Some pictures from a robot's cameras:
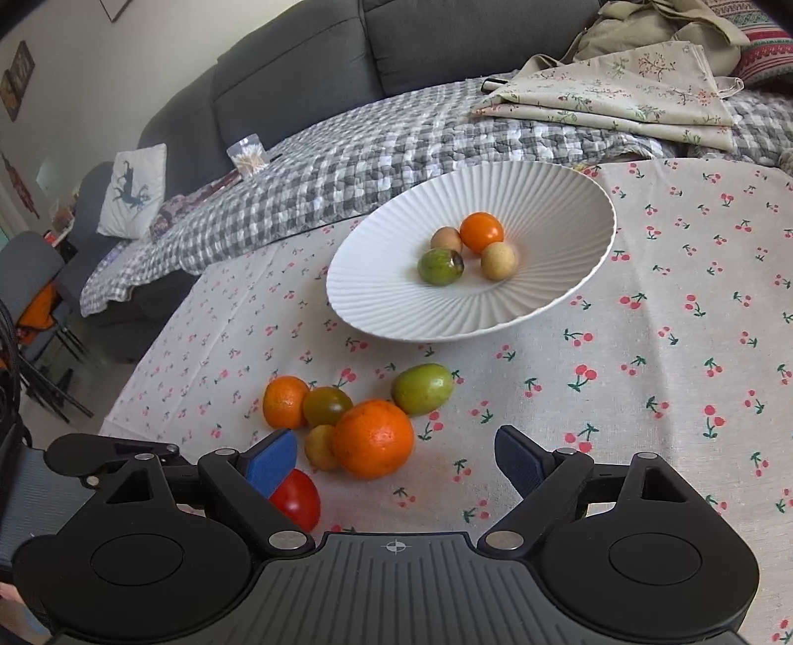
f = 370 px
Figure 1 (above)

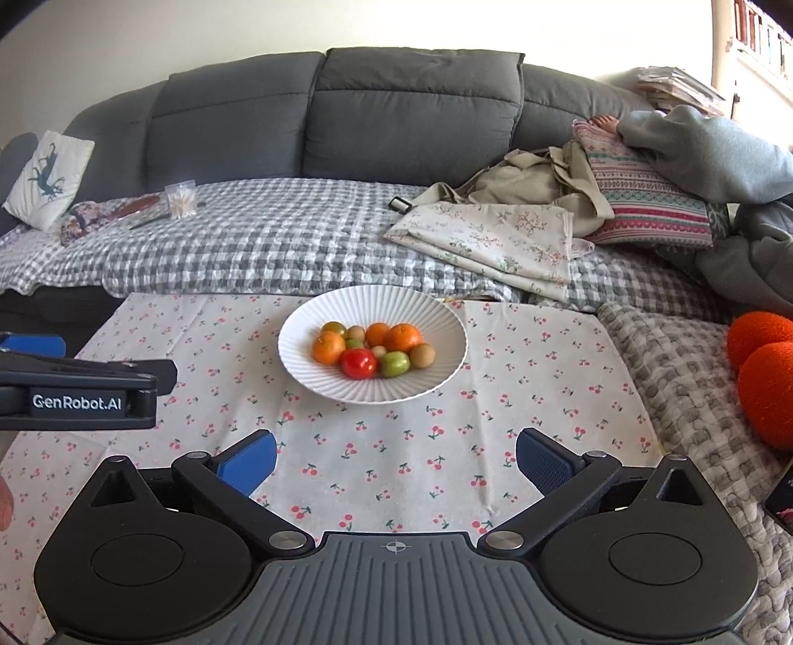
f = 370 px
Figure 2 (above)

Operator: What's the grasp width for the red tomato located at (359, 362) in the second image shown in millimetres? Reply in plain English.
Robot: The red tomato located at (359, 362) in the second image shown measures 42 mm across.
